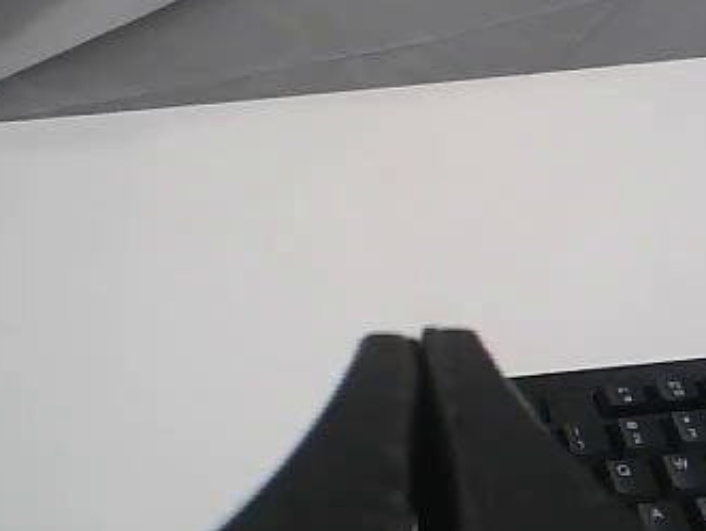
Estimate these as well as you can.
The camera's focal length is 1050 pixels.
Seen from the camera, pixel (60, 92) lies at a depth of 39 inches.
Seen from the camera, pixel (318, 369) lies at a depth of 17 inches.
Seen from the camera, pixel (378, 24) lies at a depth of 39 inches.
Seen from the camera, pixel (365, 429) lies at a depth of 4 inches.
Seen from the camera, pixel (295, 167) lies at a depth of 22 inches.
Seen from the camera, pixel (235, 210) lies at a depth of 21 inches.
